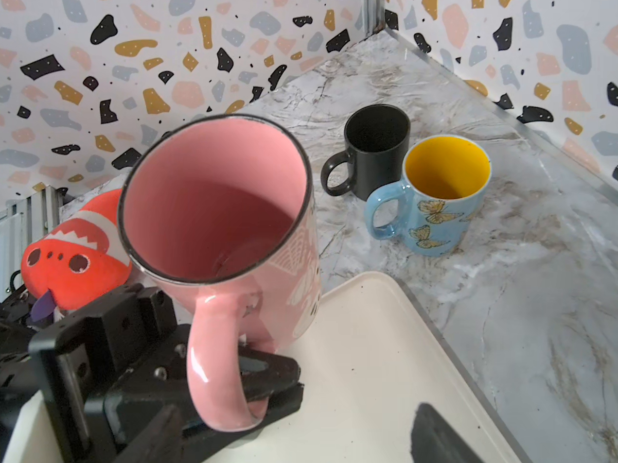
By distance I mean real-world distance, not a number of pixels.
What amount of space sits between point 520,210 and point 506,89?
204mm

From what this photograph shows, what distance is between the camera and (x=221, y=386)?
11.7 cm

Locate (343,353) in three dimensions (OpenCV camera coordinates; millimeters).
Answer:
(38, 132, 379)

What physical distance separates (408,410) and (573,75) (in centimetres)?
43.6

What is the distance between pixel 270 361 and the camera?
162 mm

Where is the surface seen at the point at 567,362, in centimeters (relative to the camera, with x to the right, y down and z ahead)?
(26.2, 12.5, 34.4)

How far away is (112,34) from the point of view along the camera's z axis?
1.699 ft

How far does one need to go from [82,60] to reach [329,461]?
0.645 m

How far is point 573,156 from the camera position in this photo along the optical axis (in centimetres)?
47.8

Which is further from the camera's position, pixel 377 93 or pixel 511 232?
pixel 377 93

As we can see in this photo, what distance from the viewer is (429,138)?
1.200 ft

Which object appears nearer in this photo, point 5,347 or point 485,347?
point 5,347

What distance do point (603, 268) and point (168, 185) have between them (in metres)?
0.461

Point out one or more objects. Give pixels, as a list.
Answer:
- black mug (375, 148)

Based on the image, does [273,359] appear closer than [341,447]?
Yes

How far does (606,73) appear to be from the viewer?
0.399 metres

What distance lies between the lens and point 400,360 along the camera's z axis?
1.198 ft

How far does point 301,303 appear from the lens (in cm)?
16.9
